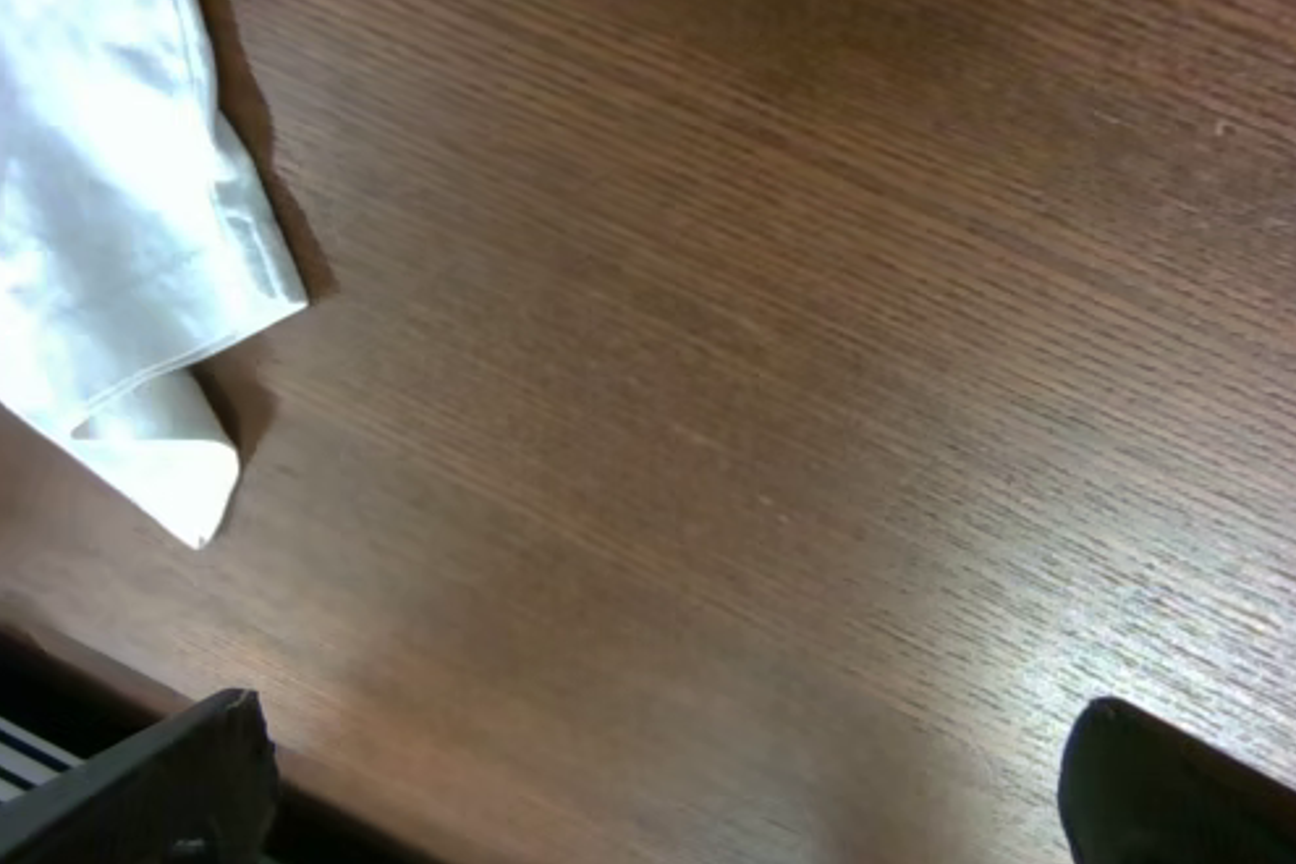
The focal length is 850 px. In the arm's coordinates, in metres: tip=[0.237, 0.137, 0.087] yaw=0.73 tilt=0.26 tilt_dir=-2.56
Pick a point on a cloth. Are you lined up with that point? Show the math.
Cloth: pixel (61, 247)
Spot straight below the gripper: (787, 421)
Gap right in the picture ≈ -0.189 m
Gap up in the picture ≈ 0.028 m
Picture right, in the arm's axes = (cos(yaw), sin(yaw)) = (cos(0.73), sin(0.73)) = (0.745, 0.667)
Picture up, in the arm's axes = (-sin(yaw), cos(yaw)) = (-0.667, 0.745)
Move = gap right × picture right + gap up × picture up = -0.189 × (0.745, 0.667) + 0.028 × (-0.667, 0.745) = (-0.159, -0.105) m
Target = tip + move = (0.237, 0.137) + (-0.159, -0.105) = (0.078, 0.032) m
Length of the move = √((-0.159)² + (-0.105)²) = 0.191 m
Lined up (within 0.02 m)? 0.191 ≥ 0.02, so no
